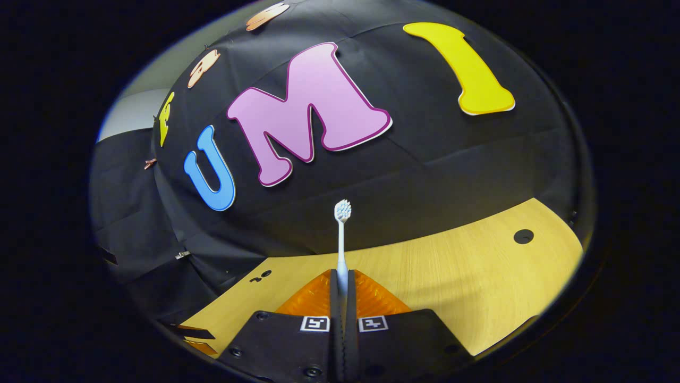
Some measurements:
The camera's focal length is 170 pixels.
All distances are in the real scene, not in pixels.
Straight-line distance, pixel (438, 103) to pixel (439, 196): 22.4 centimetres.
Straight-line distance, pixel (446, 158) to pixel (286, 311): 36.7 centimetres.
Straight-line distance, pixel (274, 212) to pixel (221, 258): 58.3 centimetres.
